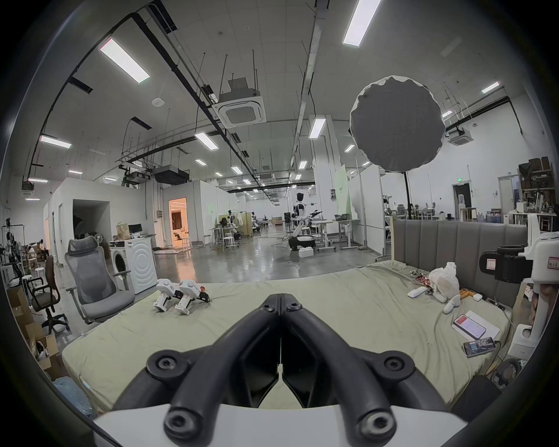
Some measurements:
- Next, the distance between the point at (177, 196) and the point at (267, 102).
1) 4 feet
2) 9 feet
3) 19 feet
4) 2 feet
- 3)
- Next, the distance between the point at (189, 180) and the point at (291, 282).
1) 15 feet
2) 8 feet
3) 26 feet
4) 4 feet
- 3)
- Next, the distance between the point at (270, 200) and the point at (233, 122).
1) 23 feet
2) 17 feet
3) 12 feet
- 2)
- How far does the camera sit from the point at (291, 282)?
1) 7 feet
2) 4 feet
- 2)
